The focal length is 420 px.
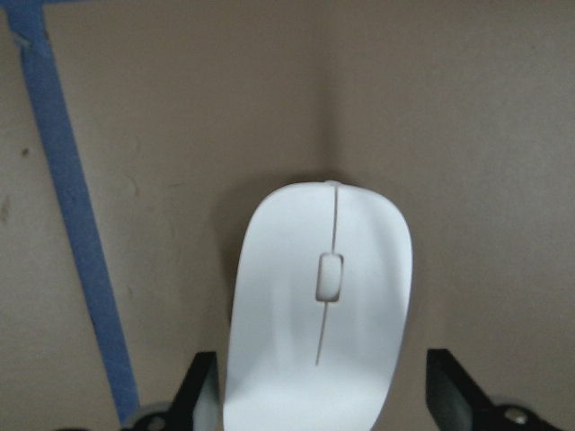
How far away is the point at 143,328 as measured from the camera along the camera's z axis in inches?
6.12

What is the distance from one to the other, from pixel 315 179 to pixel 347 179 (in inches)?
0.42

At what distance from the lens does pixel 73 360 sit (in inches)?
6.21

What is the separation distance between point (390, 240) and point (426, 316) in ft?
0.156

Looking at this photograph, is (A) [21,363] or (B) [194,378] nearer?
(B) [194,378]

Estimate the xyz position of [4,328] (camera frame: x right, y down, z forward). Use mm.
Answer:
(-105, 42, 150)

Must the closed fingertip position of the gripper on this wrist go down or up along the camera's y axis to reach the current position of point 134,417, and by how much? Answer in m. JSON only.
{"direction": "down", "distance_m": 0.022}

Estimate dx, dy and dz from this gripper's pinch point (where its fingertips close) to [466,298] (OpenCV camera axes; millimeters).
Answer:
(57, -26, 3)

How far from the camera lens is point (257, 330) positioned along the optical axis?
13.6 cm

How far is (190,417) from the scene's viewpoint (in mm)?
111

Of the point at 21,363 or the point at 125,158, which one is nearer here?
the point at 125,158

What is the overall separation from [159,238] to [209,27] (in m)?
0.070

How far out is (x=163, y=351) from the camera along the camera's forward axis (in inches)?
6.30

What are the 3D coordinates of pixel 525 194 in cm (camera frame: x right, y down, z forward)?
(8.3, -0.7, 14.8)

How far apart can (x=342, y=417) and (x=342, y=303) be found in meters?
0.046

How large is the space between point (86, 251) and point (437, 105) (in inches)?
5.03

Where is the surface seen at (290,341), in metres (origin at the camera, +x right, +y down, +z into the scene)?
(-0.001, 0.043, 0.138)

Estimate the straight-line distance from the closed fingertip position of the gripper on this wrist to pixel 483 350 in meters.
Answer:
0.070

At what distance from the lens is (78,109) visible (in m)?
0.126

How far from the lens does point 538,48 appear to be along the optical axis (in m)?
0.131

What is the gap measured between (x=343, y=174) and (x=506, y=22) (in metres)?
0.068

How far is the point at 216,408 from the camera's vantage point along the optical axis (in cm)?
14.7

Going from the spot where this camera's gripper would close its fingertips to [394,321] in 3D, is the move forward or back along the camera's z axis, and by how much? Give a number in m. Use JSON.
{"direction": "back", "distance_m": 0.019}

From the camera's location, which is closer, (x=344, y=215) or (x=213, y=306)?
(x=344, y=215)

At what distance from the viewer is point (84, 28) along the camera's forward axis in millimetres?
118
